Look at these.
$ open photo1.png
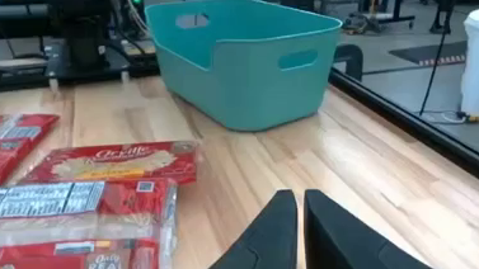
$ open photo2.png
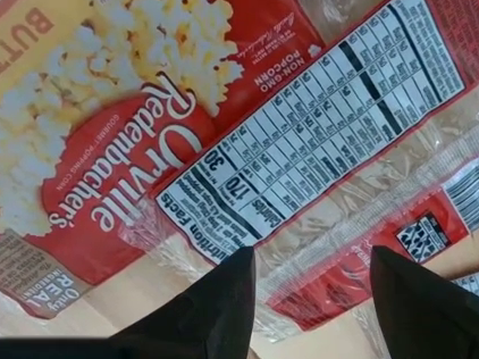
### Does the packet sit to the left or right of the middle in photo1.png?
left

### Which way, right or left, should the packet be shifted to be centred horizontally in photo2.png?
left

